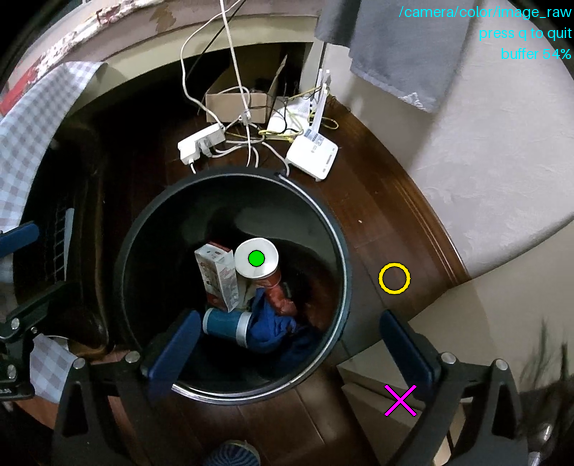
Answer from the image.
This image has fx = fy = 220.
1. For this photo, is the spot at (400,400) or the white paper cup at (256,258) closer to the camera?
spot at (400,400)
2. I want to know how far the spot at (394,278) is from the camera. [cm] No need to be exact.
46
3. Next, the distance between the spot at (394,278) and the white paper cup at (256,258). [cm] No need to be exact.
32
